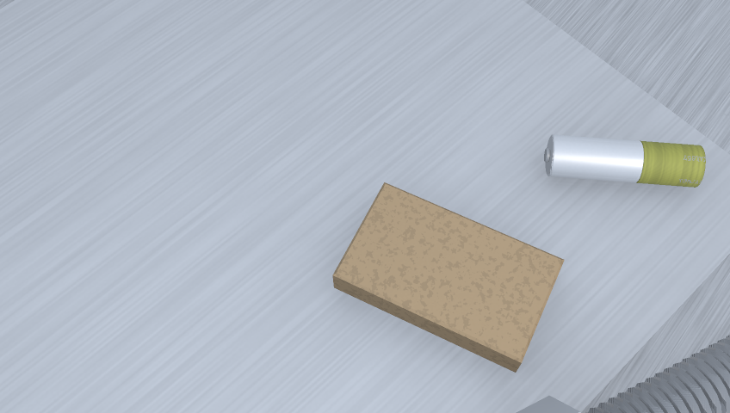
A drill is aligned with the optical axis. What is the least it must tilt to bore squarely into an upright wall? About 63°
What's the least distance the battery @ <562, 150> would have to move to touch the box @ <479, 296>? About 1.2 inches
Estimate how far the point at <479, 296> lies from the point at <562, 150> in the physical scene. About 2.3 inches
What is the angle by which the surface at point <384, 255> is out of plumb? About 90°
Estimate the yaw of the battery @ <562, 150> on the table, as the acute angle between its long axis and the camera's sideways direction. About 5°
